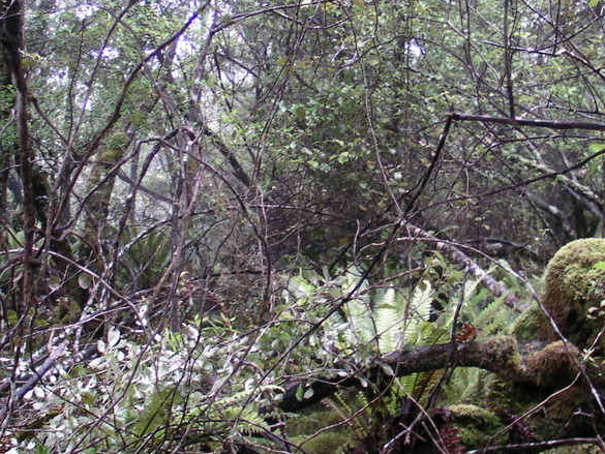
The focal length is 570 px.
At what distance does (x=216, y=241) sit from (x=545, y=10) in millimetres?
4724

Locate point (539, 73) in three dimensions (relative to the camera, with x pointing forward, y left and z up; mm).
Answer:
(5646, -2393, 1546)

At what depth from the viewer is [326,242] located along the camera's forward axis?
211 inches

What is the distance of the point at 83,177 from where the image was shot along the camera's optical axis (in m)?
11.6

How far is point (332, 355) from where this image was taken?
2587mm

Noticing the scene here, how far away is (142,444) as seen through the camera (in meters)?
2.05

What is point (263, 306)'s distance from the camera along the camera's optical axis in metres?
1.95

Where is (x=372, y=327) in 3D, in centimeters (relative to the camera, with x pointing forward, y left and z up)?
(285, -35, -50)

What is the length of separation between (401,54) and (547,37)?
1.25 m

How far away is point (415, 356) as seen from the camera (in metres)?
2.63

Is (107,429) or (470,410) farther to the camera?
(470,410)

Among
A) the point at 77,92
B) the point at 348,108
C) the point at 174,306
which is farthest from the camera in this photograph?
the point at 77,92

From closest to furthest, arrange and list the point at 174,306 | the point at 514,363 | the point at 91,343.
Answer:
the point at 174,306 < the point at 514,363 < the point at 91,343

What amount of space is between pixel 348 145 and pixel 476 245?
6.21ft

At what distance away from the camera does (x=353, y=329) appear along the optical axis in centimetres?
271

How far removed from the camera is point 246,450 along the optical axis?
245cm

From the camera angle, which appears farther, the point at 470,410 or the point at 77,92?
the point at 77,92

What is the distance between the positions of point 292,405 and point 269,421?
153 mm

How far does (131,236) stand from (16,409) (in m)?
4.11

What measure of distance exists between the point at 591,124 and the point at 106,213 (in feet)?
15.6

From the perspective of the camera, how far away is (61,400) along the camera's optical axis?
95.0 inches

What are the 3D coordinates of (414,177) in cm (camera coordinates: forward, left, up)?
(482, -96, 43)

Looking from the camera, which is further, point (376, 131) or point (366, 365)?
point (376, 131)
